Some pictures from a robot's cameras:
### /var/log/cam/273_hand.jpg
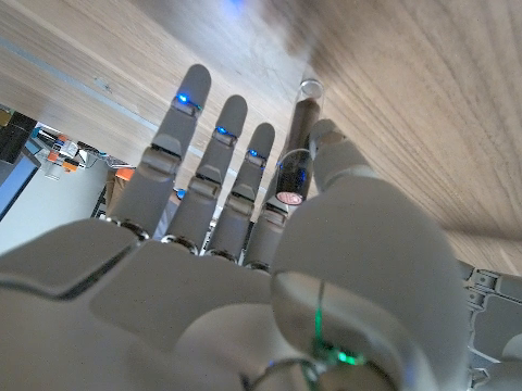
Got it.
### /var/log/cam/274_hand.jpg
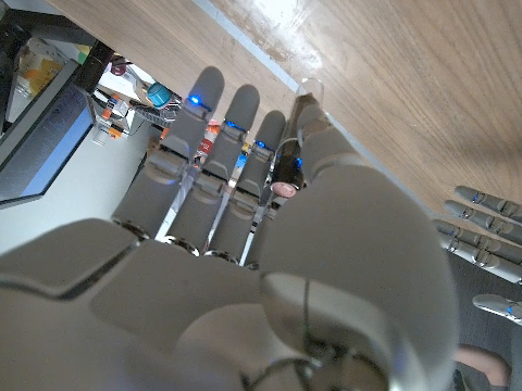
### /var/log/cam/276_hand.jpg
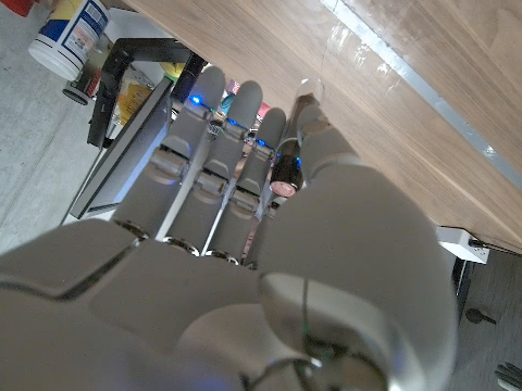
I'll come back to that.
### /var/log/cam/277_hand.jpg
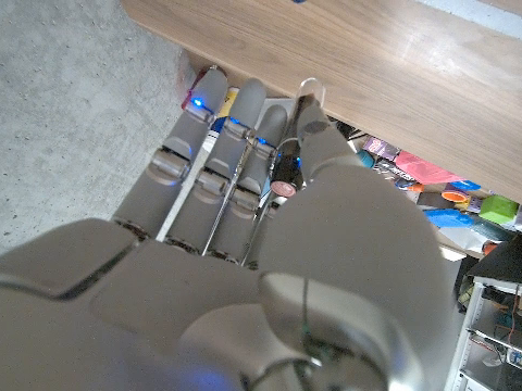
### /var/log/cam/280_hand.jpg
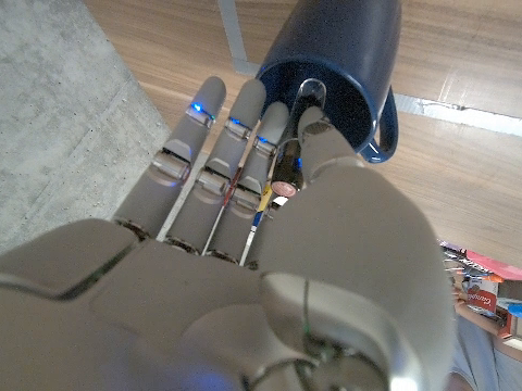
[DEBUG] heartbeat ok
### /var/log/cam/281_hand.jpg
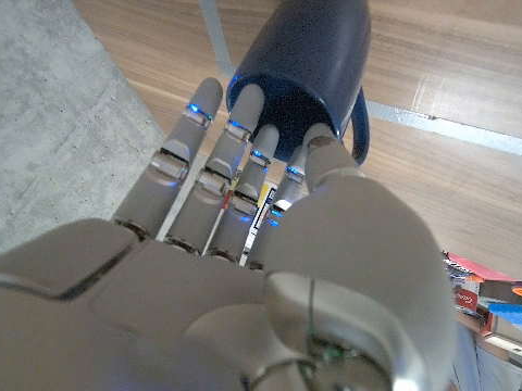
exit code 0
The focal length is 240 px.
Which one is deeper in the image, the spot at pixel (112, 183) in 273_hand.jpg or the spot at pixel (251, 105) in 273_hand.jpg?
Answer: The spot at pixel (112, 183) in 273_hand.jpg
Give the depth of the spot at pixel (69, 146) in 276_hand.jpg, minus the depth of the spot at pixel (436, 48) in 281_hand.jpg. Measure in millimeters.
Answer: 1197 millimeters
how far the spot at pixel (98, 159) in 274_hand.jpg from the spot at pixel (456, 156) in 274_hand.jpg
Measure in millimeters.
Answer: Approximately 2316 millimeters
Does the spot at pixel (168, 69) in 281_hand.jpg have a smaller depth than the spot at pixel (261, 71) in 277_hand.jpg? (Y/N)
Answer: Y
